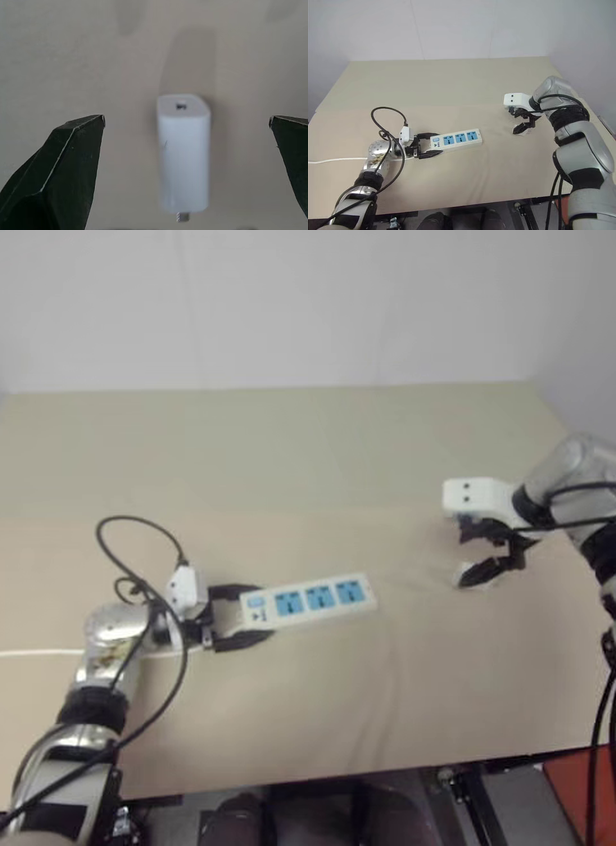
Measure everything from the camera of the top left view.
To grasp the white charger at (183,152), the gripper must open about 0.025 metres.
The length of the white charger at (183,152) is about 0.063 metres.
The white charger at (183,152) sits 0.132 metres from the camera.
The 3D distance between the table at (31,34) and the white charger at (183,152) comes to 0.099 metres.
